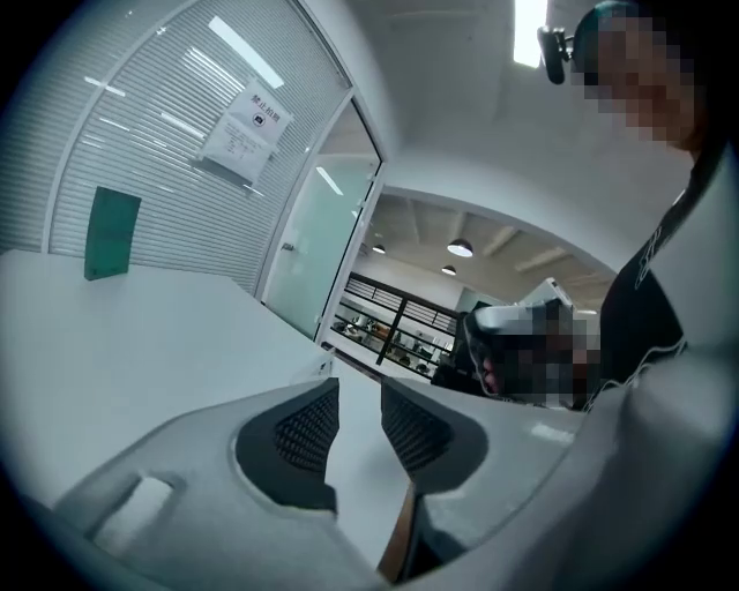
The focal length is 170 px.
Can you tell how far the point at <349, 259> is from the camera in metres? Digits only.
1.9
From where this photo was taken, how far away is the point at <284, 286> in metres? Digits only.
2.2
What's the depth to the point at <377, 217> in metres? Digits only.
5.9
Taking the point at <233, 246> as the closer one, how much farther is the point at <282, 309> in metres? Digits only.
1.4
